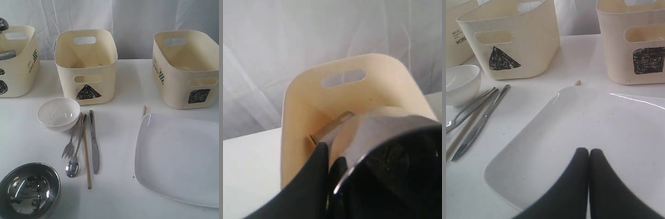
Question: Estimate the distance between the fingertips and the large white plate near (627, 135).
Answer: ~22.6 cm

